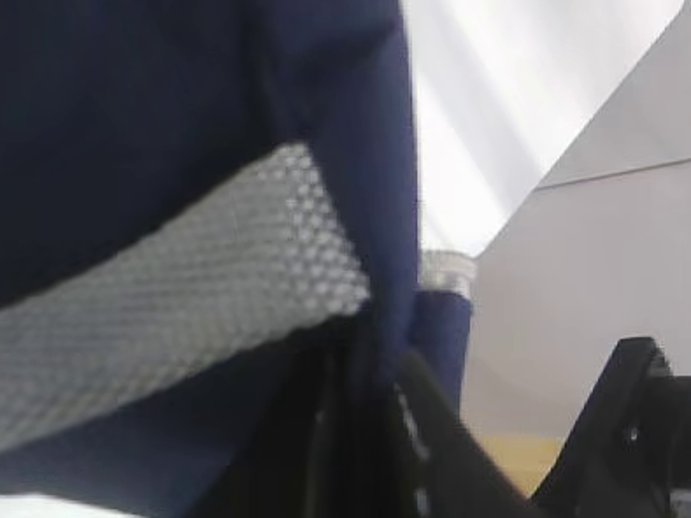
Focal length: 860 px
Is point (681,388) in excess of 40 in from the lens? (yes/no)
No.
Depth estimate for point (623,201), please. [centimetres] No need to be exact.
106 cm, roughly.
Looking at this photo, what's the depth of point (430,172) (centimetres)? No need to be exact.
Depth: 44 cm.
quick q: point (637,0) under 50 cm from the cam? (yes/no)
No.
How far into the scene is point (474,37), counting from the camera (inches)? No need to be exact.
Somewhere near 19 in.
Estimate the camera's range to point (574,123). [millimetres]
Approximately 558 mm.
